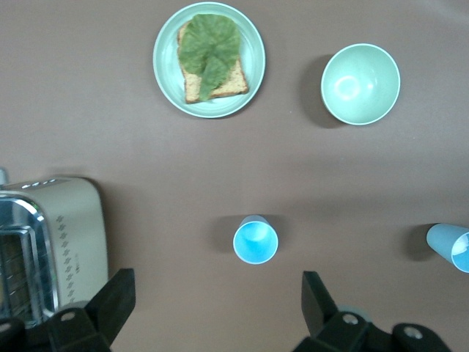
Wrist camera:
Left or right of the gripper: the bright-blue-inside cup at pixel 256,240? right
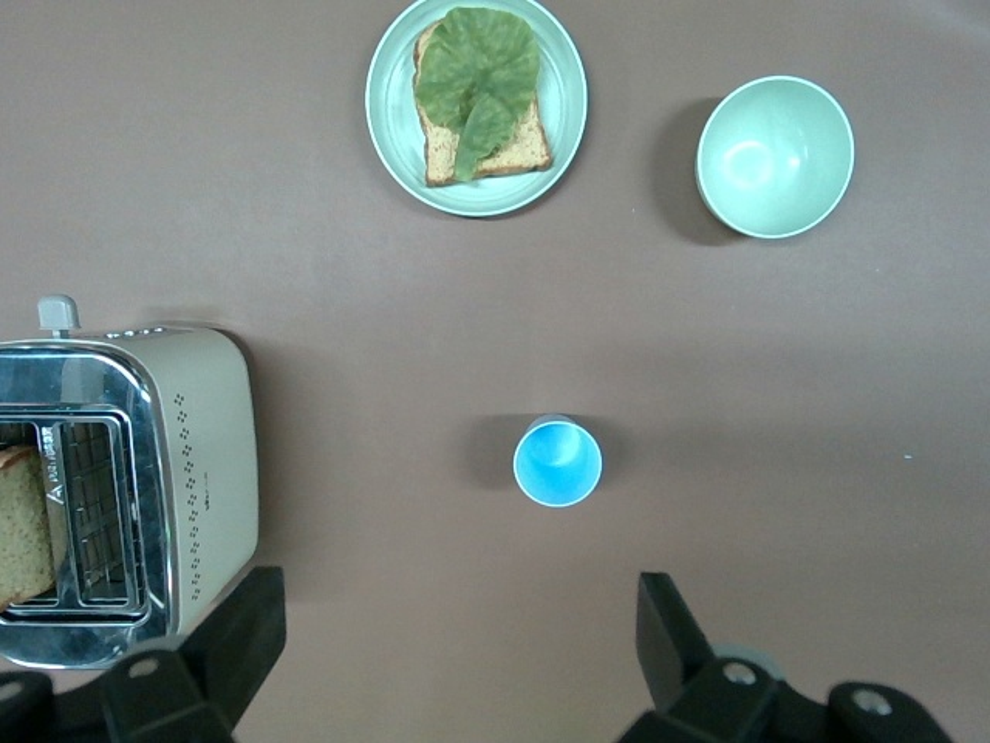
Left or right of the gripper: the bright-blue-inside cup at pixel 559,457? right
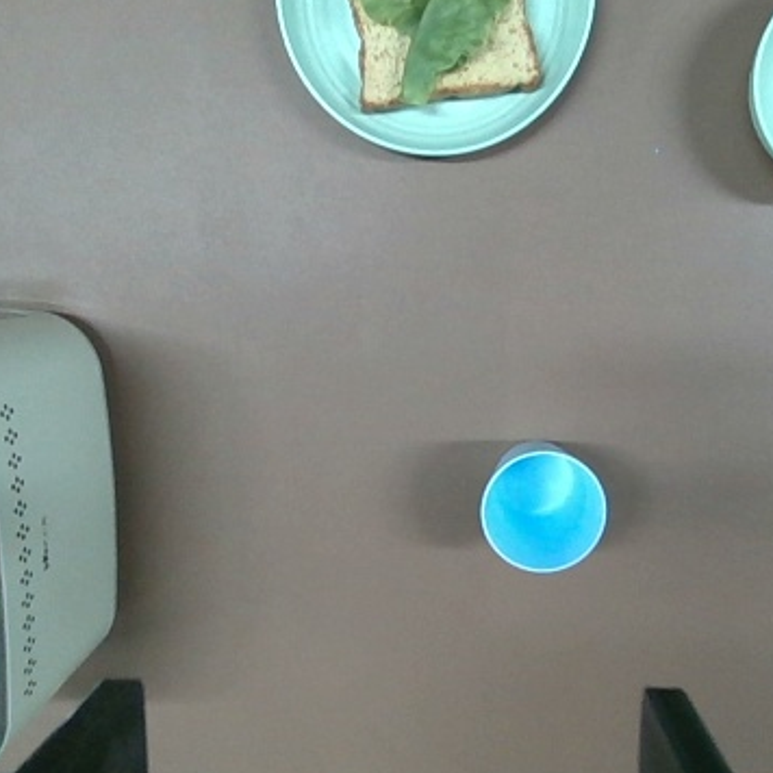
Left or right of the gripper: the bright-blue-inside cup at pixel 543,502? right
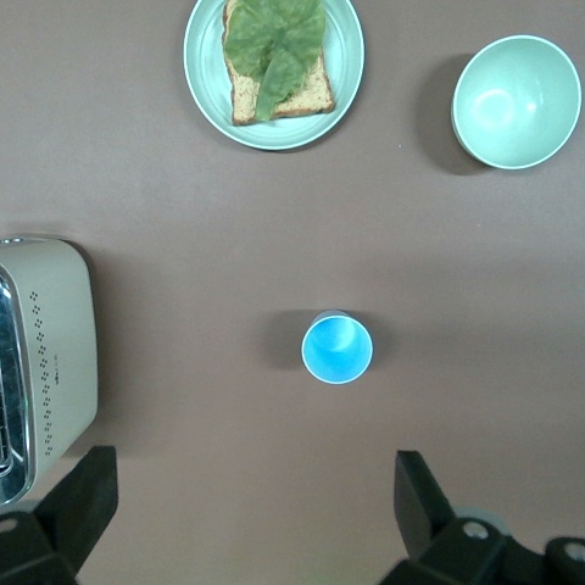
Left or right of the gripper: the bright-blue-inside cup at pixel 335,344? right
